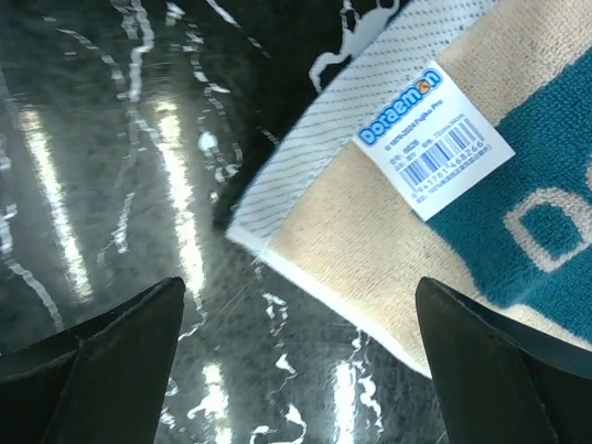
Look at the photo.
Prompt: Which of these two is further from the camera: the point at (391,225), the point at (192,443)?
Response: point at (192,443)

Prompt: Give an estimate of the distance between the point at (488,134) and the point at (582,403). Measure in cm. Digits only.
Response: 9.2

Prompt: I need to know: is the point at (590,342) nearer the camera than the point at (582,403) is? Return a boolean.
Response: False

